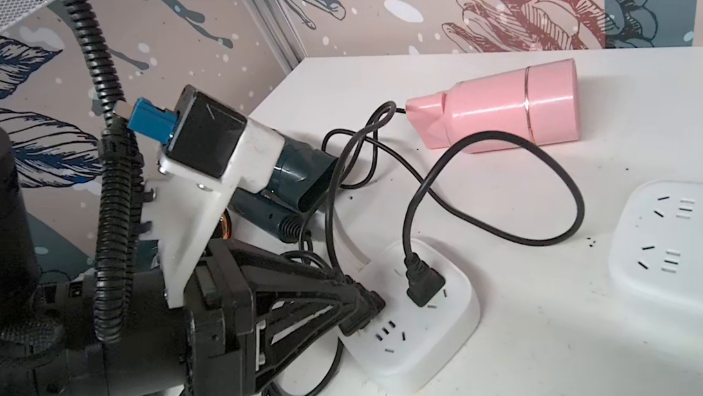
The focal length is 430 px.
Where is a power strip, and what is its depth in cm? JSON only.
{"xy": [412, 339], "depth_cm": 30.3}
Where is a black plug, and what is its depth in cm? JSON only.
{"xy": [425, 280], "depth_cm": 31.5}
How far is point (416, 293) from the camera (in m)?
0.32
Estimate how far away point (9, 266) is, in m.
0.16
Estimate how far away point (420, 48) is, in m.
0.66
